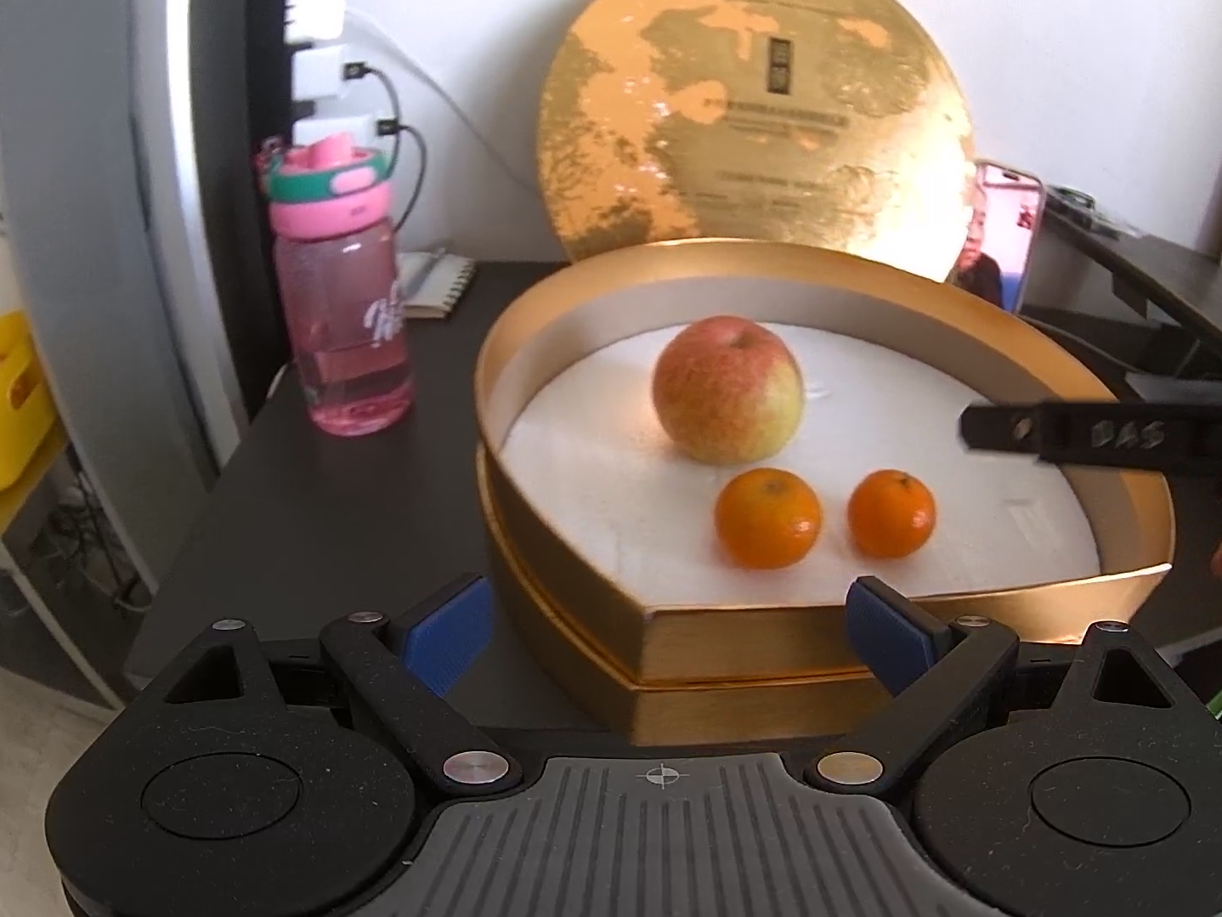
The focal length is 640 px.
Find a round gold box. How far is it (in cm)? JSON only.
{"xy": [653, 673], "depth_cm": 19.4}
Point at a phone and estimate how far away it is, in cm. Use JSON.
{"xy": [1007, 197], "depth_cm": 54.8}
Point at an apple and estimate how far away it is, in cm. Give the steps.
Position in the image: (724, 381)
Edge pixels: (652, 390), (803, 390)
Span in the image = 803 - 652 = 151 px
Physical span ≈ 7.6 cm
Distance from the camera = focal length × physical span / span in the image = 640 × 7.6 / 151 = 32.2 cm
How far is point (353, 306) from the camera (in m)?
0.309
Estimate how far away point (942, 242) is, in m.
0.474
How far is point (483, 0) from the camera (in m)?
0.429
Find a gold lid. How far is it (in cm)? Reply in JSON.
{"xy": [743, 89], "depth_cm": 42.7}
